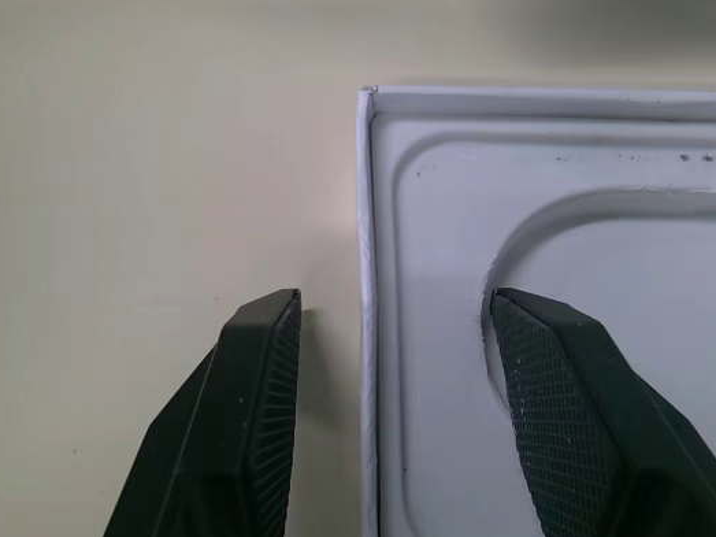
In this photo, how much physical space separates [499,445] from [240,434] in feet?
0.169

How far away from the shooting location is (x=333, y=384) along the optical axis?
0.101 m

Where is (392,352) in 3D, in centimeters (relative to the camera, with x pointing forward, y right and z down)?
(9.7, 0.6, 1.5)

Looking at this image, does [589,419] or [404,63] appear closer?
[589,419]

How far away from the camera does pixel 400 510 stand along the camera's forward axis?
8.9 cm

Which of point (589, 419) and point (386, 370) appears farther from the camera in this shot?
point (386, 370)

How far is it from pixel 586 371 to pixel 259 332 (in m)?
0.043

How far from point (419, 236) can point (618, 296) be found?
1.67 inches

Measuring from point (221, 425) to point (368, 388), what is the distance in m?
0.036

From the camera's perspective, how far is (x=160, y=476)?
6.0 centimetres

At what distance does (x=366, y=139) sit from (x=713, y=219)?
74mm

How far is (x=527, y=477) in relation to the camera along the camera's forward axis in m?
0.081

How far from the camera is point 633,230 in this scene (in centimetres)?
11.1

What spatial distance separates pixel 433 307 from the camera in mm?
101

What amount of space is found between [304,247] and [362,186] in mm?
17

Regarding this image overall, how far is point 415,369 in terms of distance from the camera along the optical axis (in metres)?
0.097

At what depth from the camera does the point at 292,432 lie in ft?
0.257

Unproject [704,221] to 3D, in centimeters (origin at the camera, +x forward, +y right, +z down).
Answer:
(11.2, 7.2, -1.0)

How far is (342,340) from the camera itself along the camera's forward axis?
0.104 meters

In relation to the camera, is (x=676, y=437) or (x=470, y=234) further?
(x=470, y=234)

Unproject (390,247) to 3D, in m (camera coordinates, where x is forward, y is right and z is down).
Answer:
(0.104, 0.006, -0.004)
